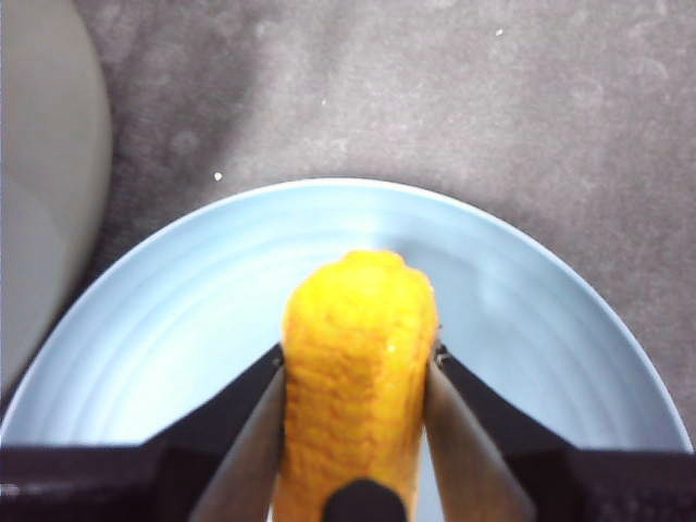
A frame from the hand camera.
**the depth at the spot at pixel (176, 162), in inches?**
8

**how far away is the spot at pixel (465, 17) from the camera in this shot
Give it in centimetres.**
20

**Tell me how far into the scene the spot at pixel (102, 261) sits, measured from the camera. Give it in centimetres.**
19

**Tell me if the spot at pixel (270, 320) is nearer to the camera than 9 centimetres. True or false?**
False

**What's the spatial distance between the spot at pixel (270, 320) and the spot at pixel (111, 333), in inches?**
2

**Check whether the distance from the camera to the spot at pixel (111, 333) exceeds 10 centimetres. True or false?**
True

